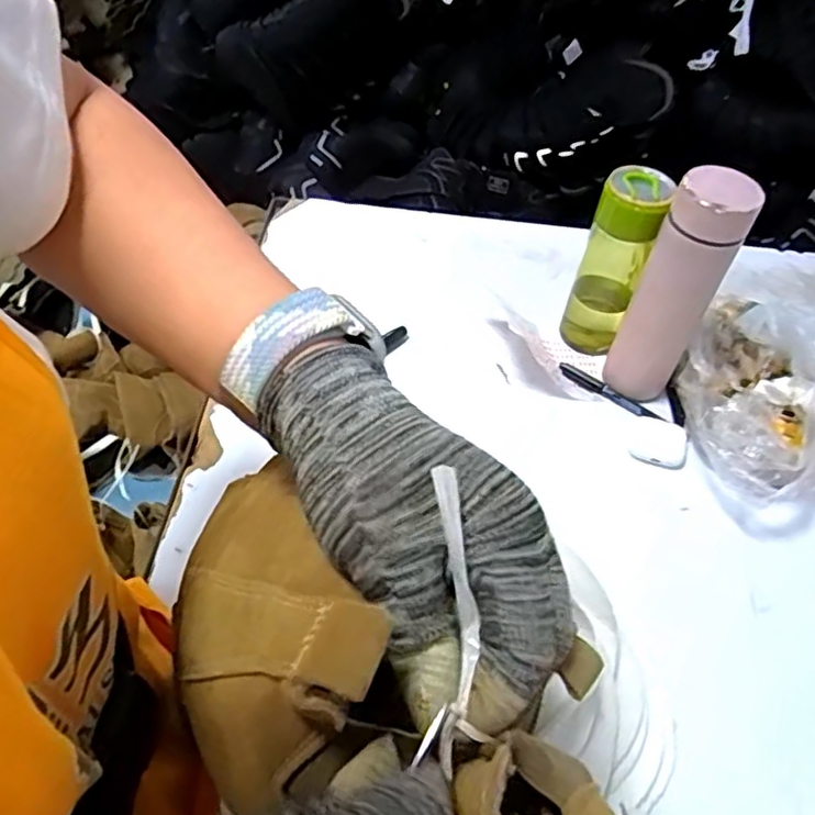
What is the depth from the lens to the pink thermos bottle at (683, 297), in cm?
64.2
